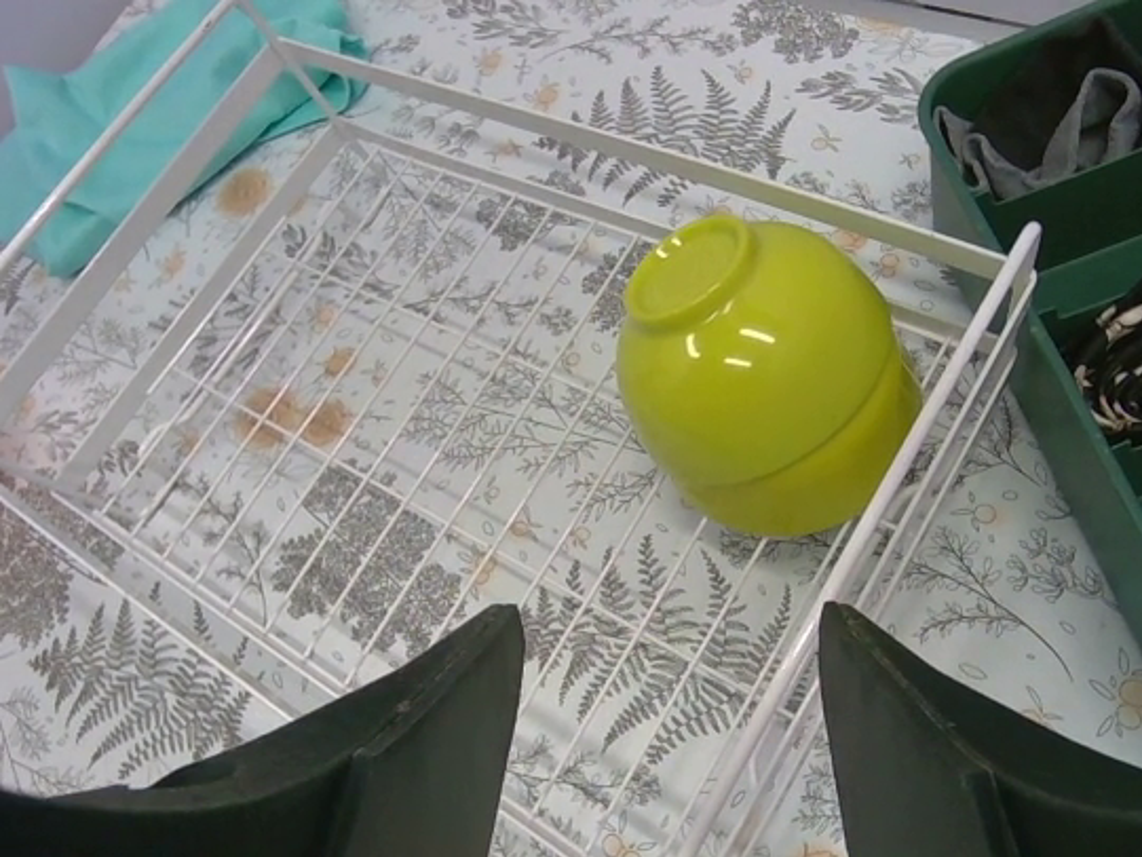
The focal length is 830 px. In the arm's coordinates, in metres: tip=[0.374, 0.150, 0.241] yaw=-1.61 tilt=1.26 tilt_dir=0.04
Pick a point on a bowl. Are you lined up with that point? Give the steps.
Bowl: pixel (767, 378)
Where the gripper would land, going straight down: (793, 746)
Offset right in the picture ~ 0.007 m, ignoring height (the point only appears left of the landing spot because of the viewpoint)
Offset up in the picture ~ 0.111 m
Picture right, in the arm's axes = (cos(yaw), sin(yaw)) = (cos(-1.61), sin(-1.61)) = (-0.039, -0.999)
Picture up, in the arm's axes = (-sin(yaw), cos(yaw)) = (0.999, -0.039)
Move = offset right * picture right + offset up * picture up = 0.007 * (-0.039, -0.999) + 0.111 * (0.999, -0.039) = (0.111, -0.011) m
New position = tip + move = (0.374, 0.150) + (0.111, -0.011) = (0.485, 0.139) m
Distance to move = sqrt(0.111**2 + (-0.011)**2) = 0.112 m
Lined up (within 0.02 m)? 0.112 >= 0.02, so no
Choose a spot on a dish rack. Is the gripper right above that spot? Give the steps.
Dish rack: pixel (452, 465)
Where the gripper would land, going straight down: (793, 746)
Offset right in the picture ~ -0.175 m
Offset up in the picture ~ 0.150 m
Picture right, in the arm's axes = (cos(yaw), sin(yaw)) = (cos(-1.61), sin(-1.61)) = (-0.039, -0.999)
Picture up, in the arm's axes = (-sin(yaw), cos(yaw)) = (0.999, -0.039)
Move = offset right * picture right + offset up * picture up = -0.175 * (-0.039, -0.999) + 0.150 * (0.999, -0.039) = (0.157, 0.169) m
New position = tip + move = (0.374, 0.150) + (0.157, 0.169) = (0.531, 0.319) m
Distance to move = sqrt(0.157**2 + 0.169**2) = 0.231 m
Lined up (within 0.02 m)? 0.231 >= 0.02, so no
